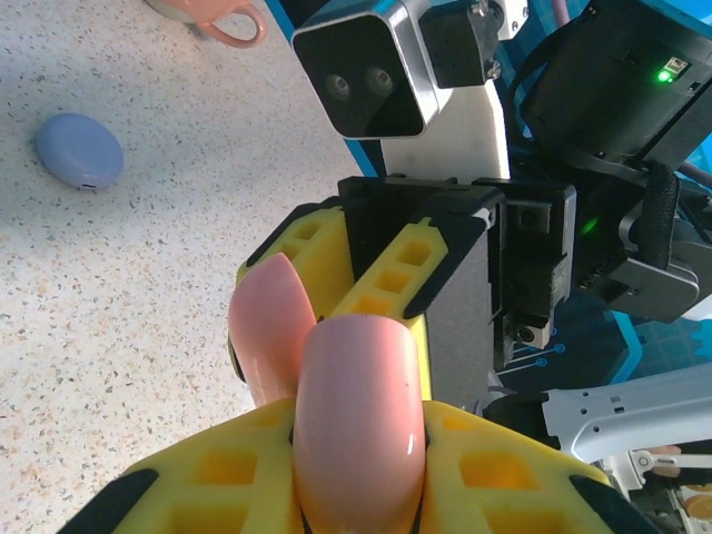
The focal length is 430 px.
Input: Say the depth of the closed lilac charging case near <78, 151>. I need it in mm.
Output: 264 mm
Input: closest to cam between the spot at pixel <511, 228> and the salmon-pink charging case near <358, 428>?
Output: the salmon-pink charging case near <358, 428>
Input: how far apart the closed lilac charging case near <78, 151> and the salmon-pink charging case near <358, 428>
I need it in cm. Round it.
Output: 28 cm
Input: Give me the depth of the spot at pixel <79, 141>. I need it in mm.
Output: 266 mm
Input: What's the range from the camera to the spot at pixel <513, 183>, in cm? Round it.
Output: 15 cm
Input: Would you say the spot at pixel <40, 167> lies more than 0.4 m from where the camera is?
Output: no
